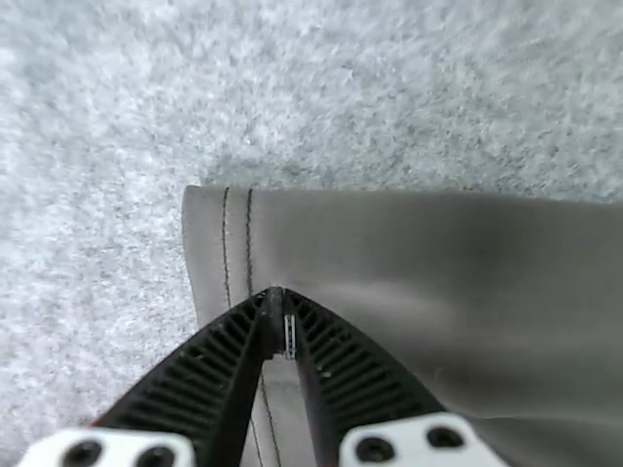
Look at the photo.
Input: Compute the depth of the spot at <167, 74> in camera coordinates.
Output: 12.1 cm
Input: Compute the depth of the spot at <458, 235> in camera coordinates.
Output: 13.4 cm
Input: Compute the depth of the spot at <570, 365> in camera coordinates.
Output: 14.6 cm
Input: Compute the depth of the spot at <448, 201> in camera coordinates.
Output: 13.2 cm
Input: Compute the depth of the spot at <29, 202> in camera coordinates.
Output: 13.4 cm
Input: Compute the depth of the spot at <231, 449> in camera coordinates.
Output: 8.8 cm
